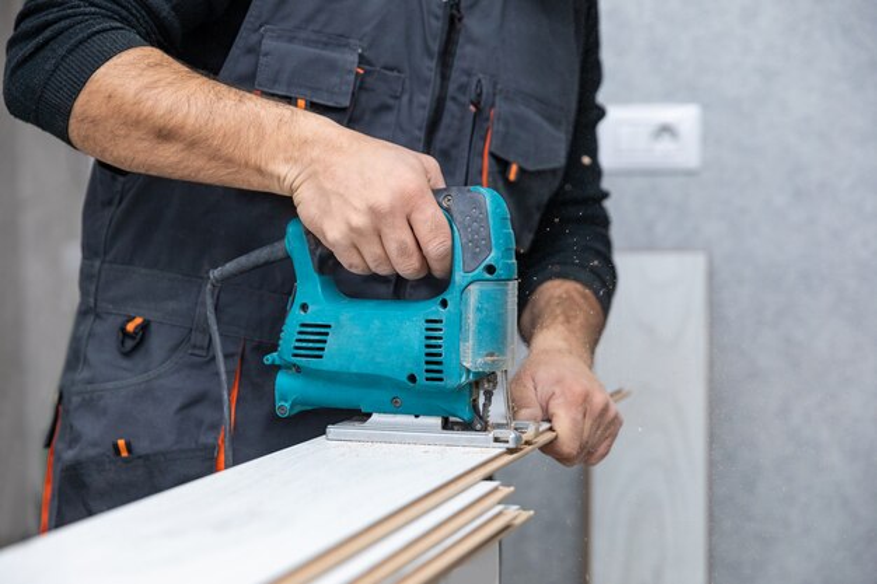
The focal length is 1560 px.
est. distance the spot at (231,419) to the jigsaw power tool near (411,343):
0.2 meters.
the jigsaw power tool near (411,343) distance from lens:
1.3 meters.
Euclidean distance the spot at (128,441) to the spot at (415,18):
0.5 meters.
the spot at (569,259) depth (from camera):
1.7 meters.
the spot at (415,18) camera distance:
1.4 meters.
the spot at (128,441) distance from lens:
1.4 meters.
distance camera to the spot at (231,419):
1.4 meters.
